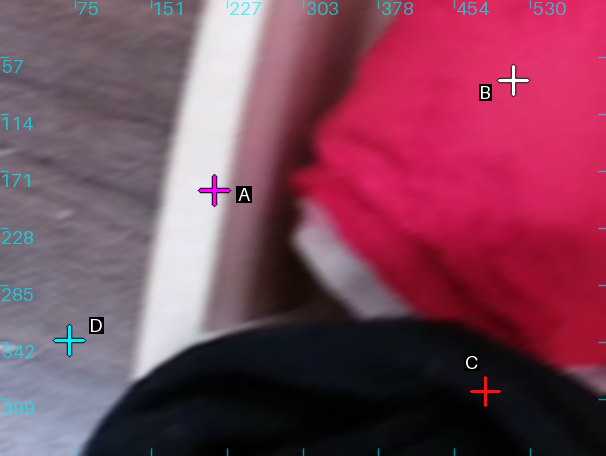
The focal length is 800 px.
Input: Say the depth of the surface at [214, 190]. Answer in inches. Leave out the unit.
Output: 3.1
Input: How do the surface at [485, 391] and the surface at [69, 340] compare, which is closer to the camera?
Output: surface at [485, 391]
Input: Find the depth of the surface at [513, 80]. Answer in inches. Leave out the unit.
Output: 2.9
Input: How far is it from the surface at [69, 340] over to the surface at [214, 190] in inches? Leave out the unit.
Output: 2.8
